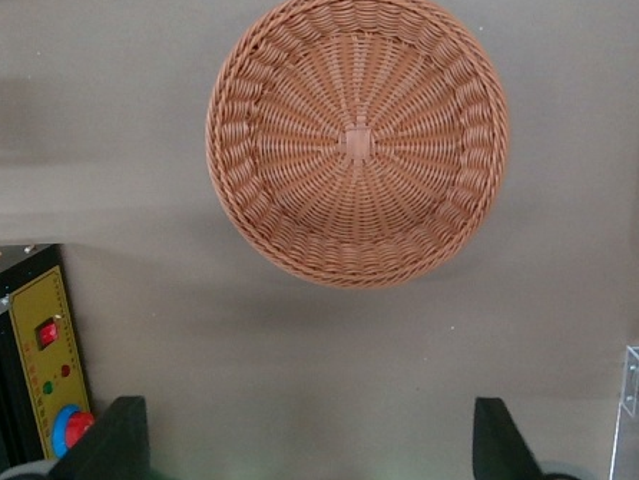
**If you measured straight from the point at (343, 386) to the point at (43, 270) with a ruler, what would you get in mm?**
362 millimeters

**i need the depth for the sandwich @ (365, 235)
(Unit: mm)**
I can't spot any sandwich.

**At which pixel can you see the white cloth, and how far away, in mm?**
I don't see any white cloth in this image.

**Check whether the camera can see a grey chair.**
no

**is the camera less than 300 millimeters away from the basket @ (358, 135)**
no

